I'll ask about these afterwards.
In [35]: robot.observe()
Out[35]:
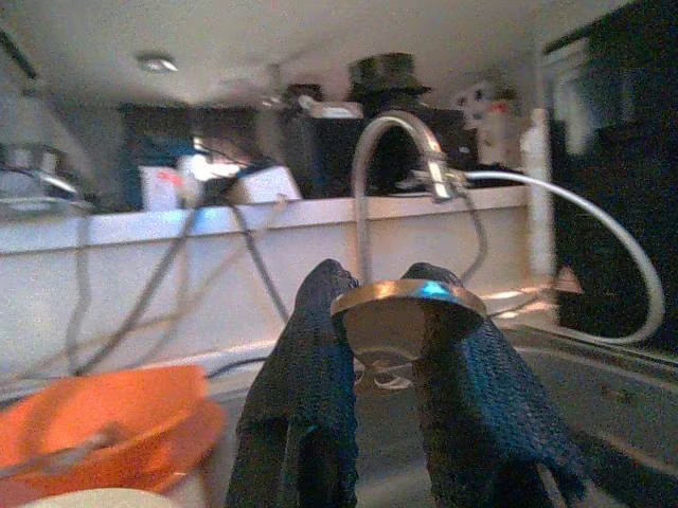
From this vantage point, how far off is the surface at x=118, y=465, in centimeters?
approx. 33.6 centimetres
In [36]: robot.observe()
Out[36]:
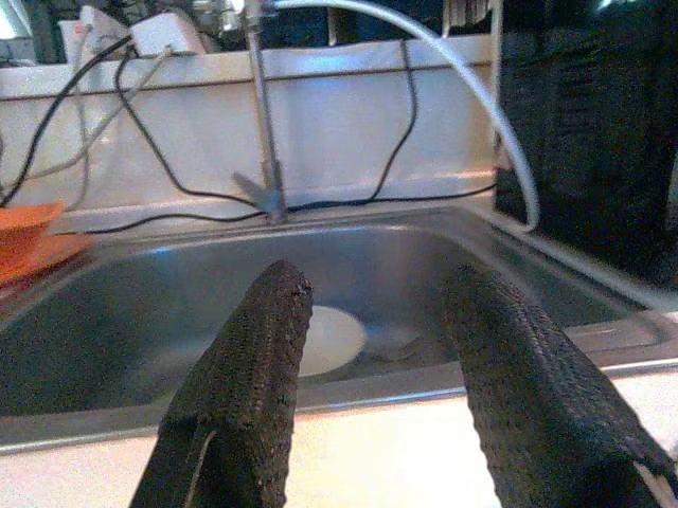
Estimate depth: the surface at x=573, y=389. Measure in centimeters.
approx. 6.0 centimetres
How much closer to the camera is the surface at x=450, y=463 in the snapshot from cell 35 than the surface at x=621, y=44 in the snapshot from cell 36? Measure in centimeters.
26.9 centimetres
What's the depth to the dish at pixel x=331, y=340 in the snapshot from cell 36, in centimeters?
approx. 56.5 centimetres
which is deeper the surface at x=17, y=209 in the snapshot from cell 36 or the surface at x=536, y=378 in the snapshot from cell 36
the surface at x=17, y=209 in the snapshot from cell 36
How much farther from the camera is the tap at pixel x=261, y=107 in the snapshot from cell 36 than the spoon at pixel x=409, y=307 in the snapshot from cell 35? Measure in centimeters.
49.3 centimetres
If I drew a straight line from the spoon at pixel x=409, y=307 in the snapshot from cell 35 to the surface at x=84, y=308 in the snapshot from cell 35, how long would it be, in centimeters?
approx. 54.8 centimetres
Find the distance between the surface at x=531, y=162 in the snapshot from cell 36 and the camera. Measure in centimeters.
approx. 48.0 centimetres
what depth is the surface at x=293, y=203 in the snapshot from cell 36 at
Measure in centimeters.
approx. 66.4 centimetres
